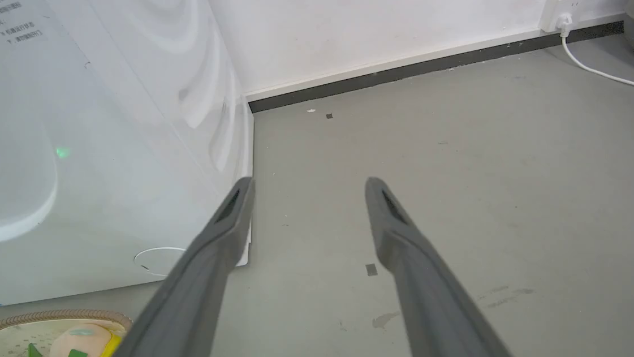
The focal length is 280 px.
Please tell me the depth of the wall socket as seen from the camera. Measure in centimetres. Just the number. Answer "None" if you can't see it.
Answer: 71.3
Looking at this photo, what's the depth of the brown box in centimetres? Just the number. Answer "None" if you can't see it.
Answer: None
